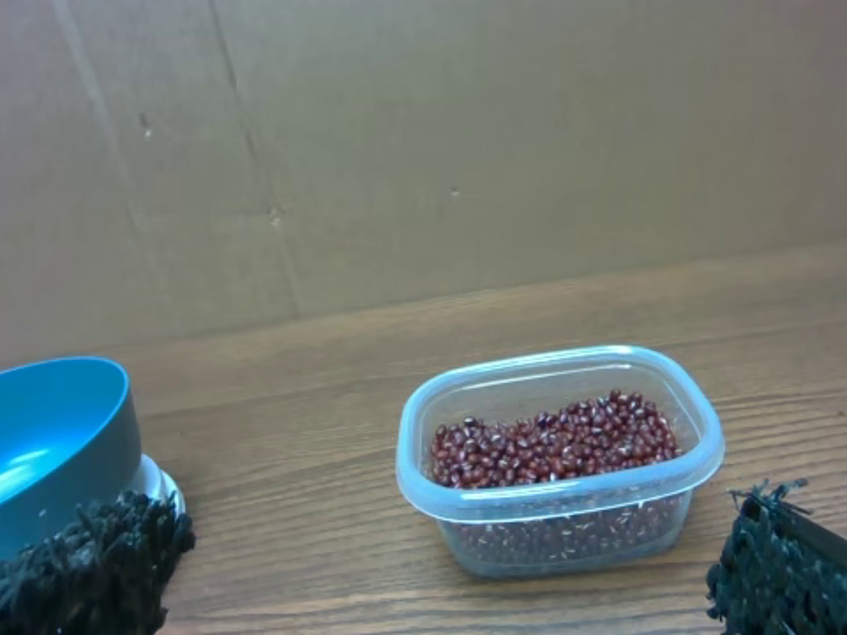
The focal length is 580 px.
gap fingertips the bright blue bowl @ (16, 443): 40.7 centimeters
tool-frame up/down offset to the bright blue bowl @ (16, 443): down 16.2 centimeters
